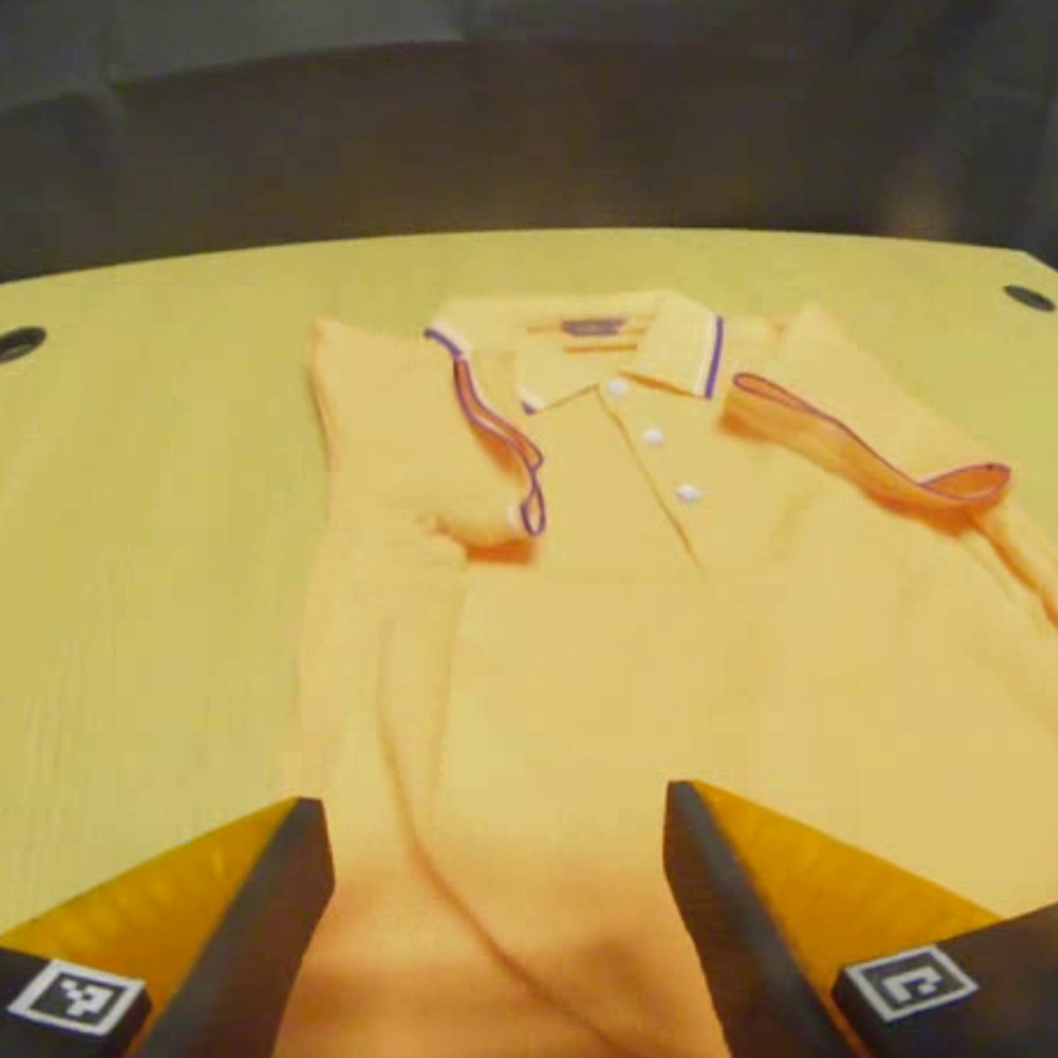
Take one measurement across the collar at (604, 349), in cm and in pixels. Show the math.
True size ≈ 15.1 cm
Opposite edges: (465, 356), (725, 343)
Size in pixels = sqrt((725 - 465)^2 + (356 - 343)^2) = 260 px
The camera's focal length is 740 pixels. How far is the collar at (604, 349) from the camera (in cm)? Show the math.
Depth = focal length * true size / size in pixels = 740 * 15.1 / 260 = 43.0 cm
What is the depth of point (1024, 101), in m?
0.543
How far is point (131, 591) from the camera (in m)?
0.265
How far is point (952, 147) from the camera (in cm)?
58.8
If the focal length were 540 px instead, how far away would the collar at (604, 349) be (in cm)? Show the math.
Depth = focal length * true size / size in pixels = 540 * 15.1 / 260 = 31.4 cm
